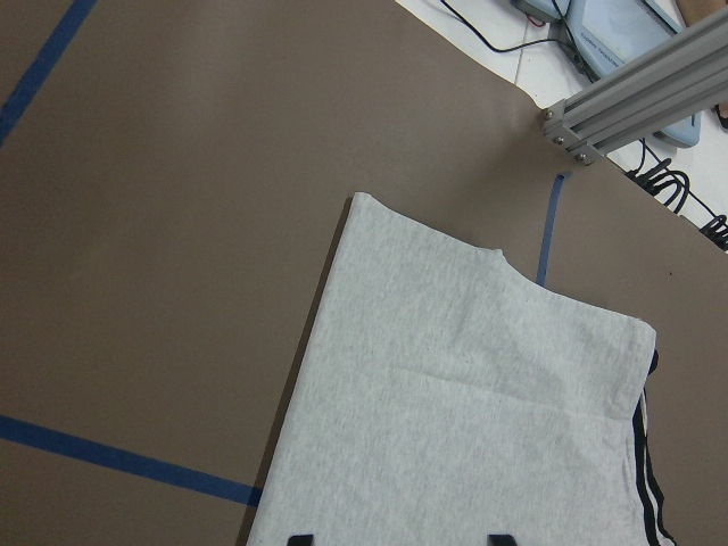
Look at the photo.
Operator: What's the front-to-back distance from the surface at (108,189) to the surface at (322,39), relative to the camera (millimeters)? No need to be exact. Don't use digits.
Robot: one hundred two millimetres
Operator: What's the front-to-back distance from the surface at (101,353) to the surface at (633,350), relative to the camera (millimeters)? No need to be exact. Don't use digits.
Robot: two hundred twenty-six millimetres
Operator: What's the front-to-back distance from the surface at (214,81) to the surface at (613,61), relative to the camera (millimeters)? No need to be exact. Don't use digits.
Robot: four hundred seven millimetres
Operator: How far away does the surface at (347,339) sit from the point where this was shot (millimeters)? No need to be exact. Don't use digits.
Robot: three hundred sixty-two millimetres
